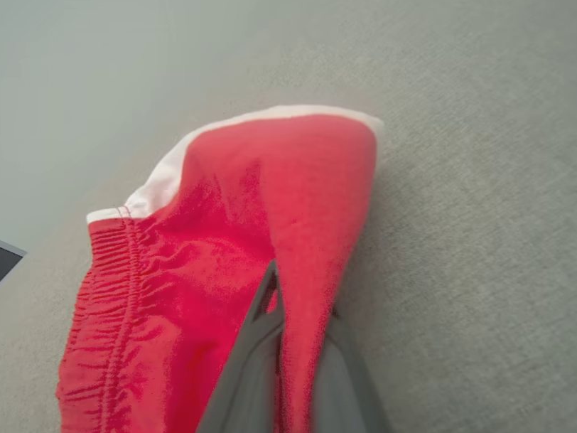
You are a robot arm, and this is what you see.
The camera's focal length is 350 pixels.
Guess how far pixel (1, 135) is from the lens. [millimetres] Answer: about 683 millimetres
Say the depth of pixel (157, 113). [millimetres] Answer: about 703 millimetres
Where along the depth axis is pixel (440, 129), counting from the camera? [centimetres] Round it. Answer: about 14 centimetres
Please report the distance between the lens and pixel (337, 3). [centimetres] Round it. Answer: about 25 centimetres
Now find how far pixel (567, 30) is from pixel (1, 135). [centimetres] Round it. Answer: about 88 centimetres
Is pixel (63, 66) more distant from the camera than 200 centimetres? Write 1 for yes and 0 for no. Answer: 0
